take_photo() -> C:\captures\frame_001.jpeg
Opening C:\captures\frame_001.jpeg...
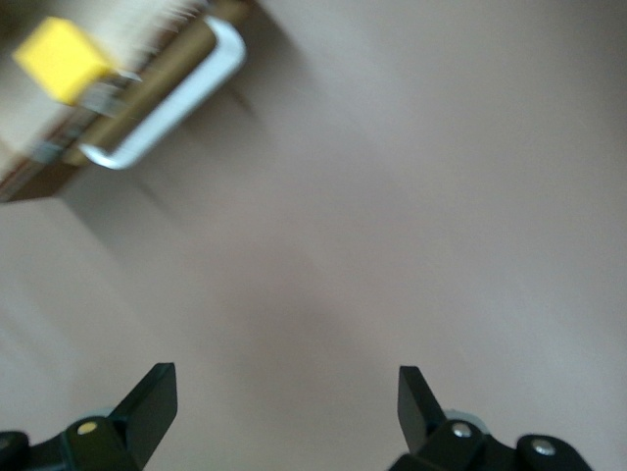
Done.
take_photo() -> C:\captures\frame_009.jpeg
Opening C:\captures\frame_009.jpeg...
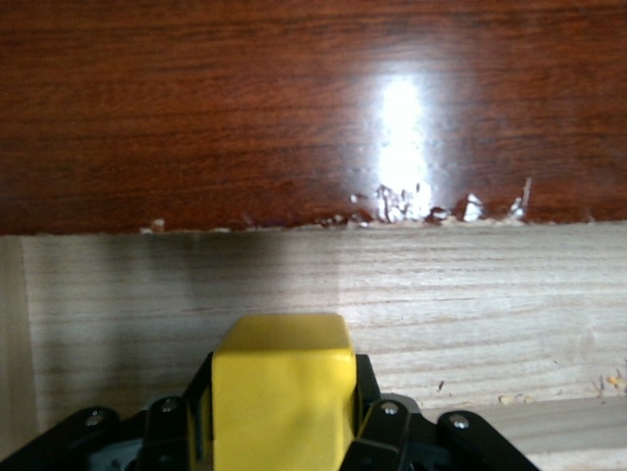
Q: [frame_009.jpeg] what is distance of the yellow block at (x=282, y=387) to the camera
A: roughly 130 millimetres
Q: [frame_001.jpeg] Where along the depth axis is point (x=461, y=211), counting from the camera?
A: roughly 489 millimetres
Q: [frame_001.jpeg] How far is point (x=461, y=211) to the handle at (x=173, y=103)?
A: roughly 362 millimetres
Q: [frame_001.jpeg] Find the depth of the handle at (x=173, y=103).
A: roughly 345 millimetres
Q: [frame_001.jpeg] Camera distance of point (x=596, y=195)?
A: roughly 482 millimetres
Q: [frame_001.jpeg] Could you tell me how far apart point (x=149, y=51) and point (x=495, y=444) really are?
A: roughly 347 millimetres
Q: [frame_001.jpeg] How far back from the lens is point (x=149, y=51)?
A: roughly 308 millimetres
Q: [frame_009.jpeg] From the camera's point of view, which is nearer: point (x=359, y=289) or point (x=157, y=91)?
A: point (x=157, y=91)
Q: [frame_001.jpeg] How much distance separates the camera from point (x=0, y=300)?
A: roughly 522 millimetres
